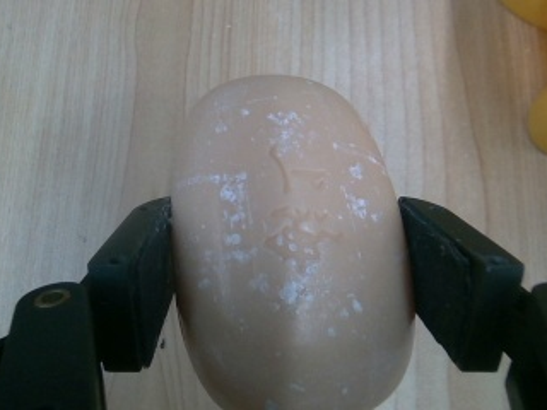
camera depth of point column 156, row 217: 80 millimetres.
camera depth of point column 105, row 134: 139 millimetres.
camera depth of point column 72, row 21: 146 millimetres.
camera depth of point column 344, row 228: 76 millimetres.
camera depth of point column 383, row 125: 146 millimetres.
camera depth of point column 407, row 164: 144 millimetres.
